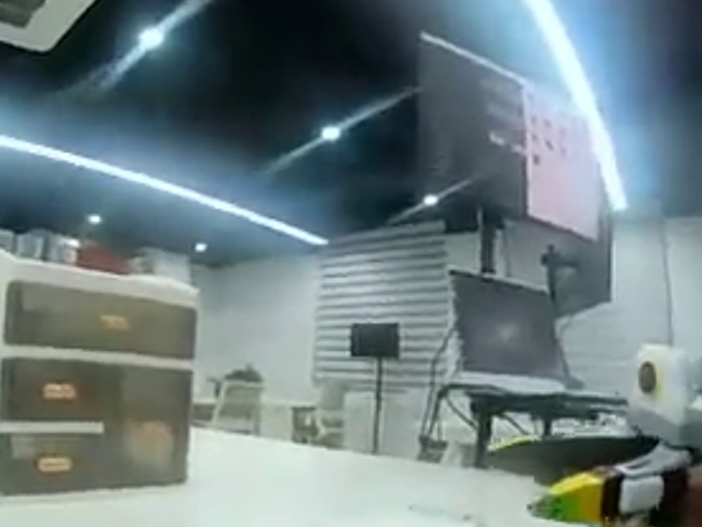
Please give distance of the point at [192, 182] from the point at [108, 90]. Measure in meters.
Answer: Approximately 1.543 m
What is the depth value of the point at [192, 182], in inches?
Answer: Approximately 183.9 in
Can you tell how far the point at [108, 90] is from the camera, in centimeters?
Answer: Approximately 320.4 cm
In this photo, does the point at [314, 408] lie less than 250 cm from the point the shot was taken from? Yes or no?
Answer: No
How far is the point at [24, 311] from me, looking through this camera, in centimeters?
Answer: Approximately 41.1 cm
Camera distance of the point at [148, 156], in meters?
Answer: Approximately 4.152 m
